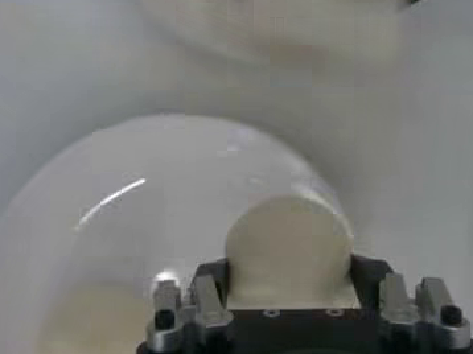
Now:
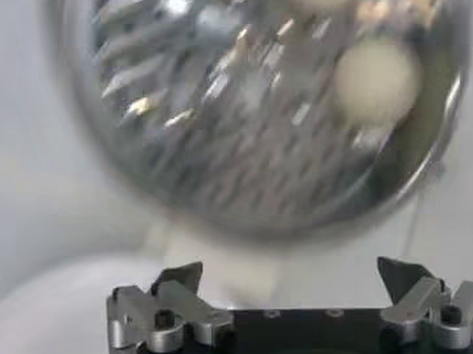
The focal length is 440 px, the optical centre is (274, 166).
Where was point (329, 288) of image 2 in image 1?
[415, 146]
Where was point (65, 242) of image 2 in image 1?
[100, 112]
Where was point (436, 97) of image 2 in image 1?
out of view
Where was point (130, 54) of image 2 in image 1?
out of view
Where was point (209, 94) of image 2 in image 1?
out of view
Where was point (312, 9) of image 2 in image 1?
out of view
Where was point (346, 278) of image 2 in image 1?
[432, 132]
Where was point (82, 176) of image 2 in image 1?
[107, 31]
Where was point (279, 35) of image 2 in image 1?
out of view
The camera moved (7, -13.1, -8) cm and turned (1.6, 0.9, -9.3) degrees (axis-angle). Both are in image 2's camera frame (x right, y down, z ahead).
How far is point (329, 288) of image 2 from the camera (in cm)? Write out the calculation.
Same point in image 1: (415, 146)
Lens distortion: small
Corrected for the turn = (415, 146) rotated by (-1.6, -0.9, 9.3) degrees = (408, 181)
Parallax in y = 181 - 288 = -107 px
Pixels from centre = 181 - 166 = 15 px
Depth = (focal length × move down - pixels from centre × move ahead) / parallax = (440 × (-13.1) - 15 × (-8)) / (-107) = (-5764 - (-120)) / (-107) = -5644 / (-107) = 52.7 cm
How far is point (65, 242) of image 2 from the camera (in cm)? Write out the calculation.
Same point in image 1: (100, 112)
Lens distortion: small
Corrected for the turn = (100, 112) rotated by (-1.6, -0.9, 9.3) degrees = (103, 96)
Parallax in y = 96 - 242 = -146 px
Pixels from centre = 96 - 166 = -70 px
Depth = (focal length × move down - pixels from centre × move ahead) / parallax = (440 × (-13.1) - (-70) × (-8)) / (-146) = (-5764 - 560) / (-146) = -6324 / (-146) = 43.3 cm
